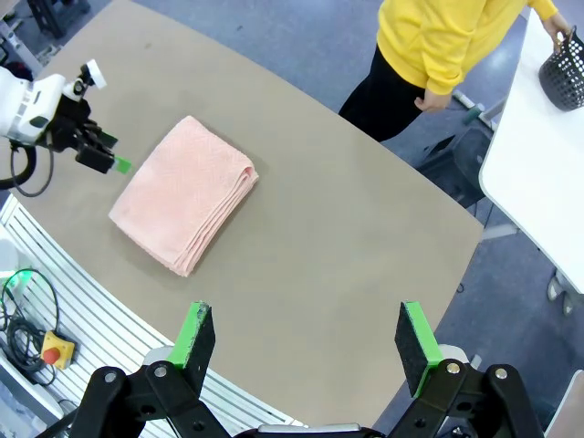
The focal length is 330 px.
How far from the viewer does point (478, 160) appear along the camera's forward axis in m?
1.268

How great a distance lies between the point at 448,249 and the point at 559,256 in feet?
1.423

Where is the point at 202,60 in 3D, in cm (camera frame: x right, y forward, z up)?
(-21.6, 69.6, 39.0)

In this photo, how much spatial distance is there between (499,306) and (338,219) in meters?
1.522

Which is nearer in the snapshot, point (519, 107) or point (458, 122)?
point (519, 107)

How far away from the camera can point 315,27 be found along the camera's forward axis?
5.742ft

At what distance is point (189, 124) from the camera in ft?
1.996

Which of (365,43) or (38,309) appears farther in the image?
(365,43)

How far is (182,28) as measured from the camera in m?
0.705

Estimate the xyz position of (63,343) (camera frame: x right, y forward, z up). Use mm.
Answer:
(-569, 641, -292)

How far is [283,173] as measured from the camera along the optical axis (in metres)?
0.674

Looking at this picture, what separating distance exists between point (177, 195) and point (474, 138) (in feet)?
4.226

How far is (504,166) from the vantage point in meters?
0.757

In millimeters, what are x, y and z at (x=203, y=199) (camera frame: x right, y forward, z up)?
(-166, 592, 48)

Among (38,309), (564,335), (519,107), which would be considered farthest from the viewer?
(564,335)

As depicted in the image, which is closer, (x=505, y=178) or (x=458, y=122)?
(x=505, y=178)

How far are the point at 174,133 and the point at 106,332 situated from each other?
0.518 m

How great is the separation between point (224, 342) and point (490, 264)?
5.325ft

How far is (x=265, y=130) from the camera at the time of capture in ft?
2.245

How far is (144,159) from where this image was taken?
25.43 inches

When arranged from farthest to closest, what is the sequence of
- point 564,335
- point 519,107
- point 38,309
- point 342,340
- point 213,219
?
point 564,335 > point 519,107 > point 38,309 > point 342,340 > point 213,219

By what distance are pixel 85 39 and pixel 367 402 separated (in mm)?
1146

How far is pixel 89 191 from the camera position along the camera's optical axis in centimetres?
62.1
